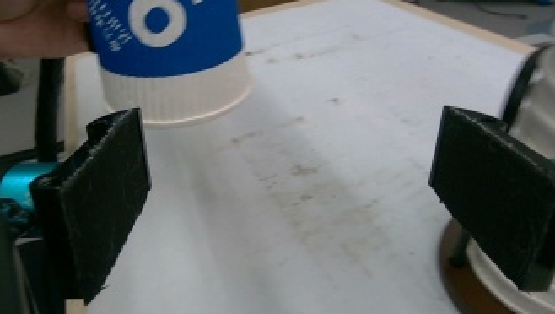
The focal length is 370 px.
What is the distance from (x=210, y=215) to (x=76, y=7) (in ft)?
0.54

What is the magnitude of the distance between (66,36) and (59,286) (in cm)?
22.8

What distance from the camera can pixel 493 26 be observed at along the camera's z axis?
233.9 centimetres

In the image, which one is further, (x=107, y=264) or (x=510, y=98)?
(x=510, y=98)

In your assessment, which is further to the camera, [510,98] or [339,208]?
[339,208]

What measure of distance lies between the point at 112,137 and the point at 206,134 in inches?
10.67

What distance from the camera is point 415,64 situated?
444 mm

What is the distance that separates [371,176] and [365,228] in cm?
5.5

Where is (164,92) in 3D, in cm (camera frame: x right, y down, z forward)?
(-4.8, -2.8, 15.4)

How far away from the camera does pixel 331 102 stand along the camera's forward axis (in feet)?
1.27

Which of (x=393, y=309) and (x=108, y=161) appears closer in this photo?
(x=108, y=161)

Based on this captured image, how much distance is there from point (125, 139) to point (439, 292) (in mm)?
200

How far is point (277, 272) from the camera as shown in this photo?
23.2 cm

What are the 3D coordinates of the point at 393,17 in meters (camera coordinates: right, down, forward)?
(0.182, -0.218, 0.576)

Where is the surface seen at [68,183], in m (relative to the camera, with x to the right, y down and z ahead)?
(-0.039, 0.005, 0.067)

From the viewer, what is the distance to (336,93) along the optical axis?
1.317ft

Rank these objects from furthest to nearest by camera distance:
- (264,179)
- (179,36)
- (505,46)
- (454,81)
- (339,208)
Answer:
(505,46)
(454,81)
(264,179)
(339,208)
(179,36)

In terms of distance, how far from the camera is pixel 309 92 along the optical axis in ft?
1.33

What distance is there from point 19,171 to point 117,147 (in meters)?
0.02

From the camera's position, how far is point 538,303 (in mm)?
181

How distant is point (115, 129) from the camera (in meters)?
0.09

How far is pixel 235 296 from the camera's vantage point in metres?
0.22

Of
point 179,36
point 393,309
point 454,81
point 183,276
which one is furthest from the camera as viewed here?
point 454,81
